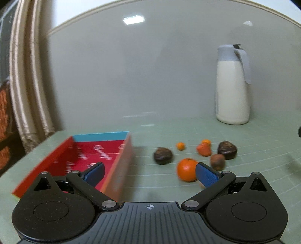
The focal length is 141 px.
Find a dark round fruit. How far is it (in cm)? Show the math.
Pixel: (162, 155)
Edges: (153, 156), (173, 156)
Apparent span = 173 - 153 = 20 px
Actual span ≈ 4.1 cm
Distance from the camera = focal length · actual span / apparent span = 141 · 4.1 / 20 = 28.9 cm
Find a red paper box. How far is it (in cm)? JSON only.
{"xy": [98, 156], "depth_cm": 33.1}
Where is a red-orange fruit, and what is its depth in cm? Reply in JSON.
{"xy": [204, 150], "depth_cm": 28.3}
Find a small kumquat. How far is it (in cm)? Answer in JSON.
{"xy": [180, 146], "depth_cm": 31.6}
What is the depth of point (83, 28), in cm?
45.3
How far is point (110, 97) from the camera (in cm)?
55.9
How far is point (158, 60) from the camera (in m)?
0.484
